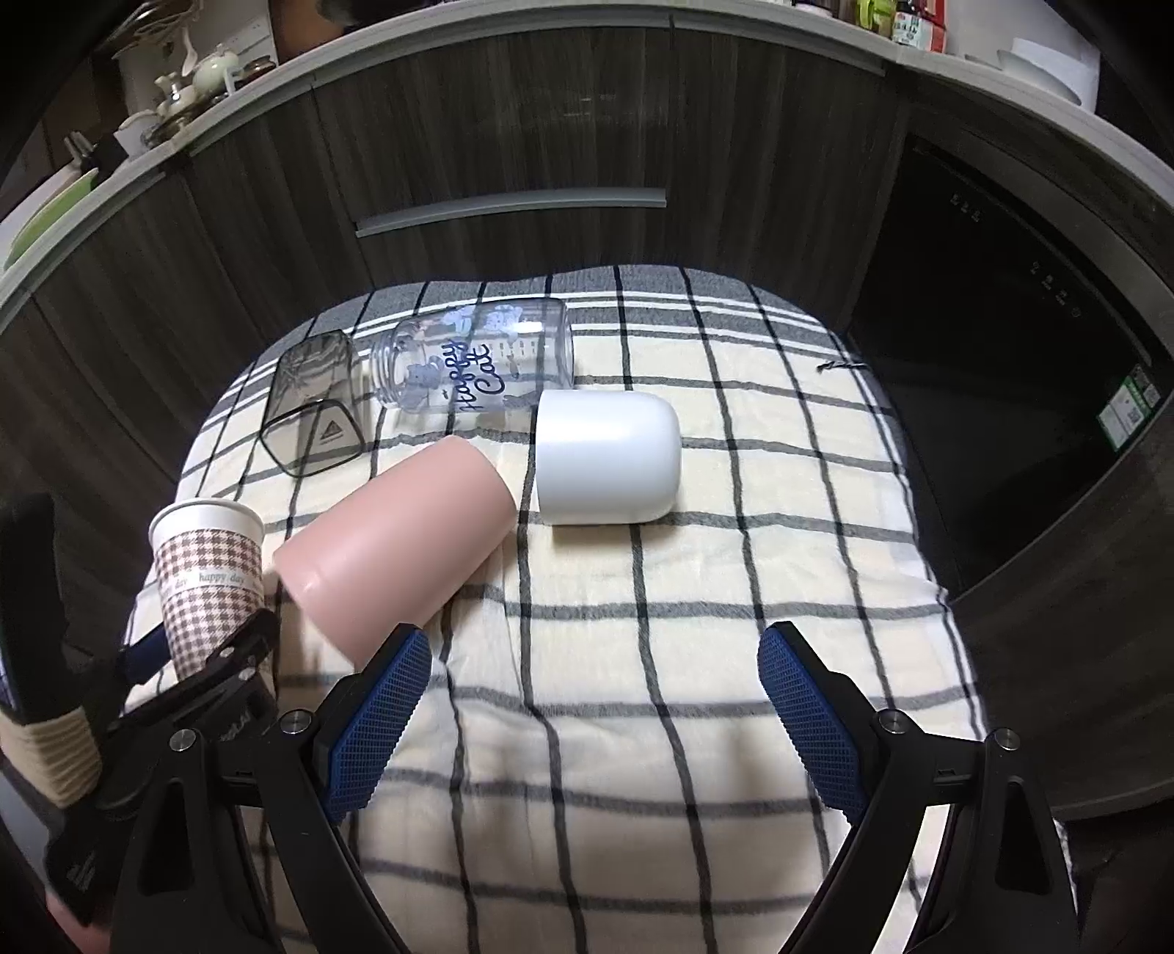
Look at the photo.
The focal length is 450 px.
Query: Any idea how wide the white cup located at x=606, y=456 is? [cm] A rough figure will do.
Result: 6 centimetres
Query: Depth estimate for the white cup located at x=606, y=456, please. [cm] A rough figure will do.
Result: 19 centimetres
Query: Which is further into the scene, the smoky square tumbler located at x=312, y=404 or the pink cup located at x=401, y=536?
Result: the smoky square tumbler
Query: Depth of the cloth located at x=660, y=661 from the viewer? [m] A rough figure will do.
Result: 0.20 metres
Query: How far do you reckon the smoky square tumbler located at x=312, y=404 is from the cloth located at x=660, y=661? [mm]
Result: 239 millimetres
